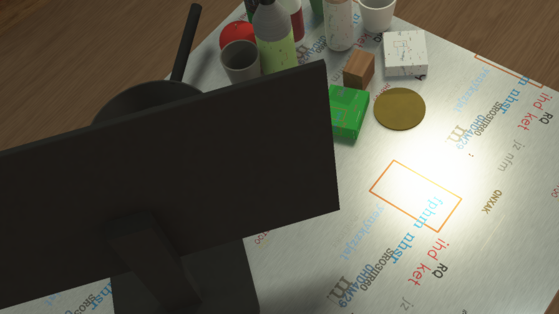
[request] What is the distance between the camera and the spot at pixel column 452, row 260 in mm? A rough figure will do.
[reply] 991
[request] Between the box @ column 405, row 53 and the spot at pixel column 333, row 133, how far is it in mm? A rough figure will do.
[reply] 203
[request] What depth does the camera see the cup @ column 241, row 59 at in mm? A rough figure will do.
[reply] 1188
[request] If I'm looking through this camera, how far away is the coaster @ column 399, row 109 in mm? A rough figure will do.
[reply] 1142
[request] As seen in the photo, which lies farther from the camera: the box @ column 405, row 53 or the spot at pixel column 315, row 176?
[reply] box @ column 405, row 53
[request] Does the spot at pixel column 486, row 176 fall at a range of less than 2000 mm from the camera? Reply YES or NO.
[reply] YES
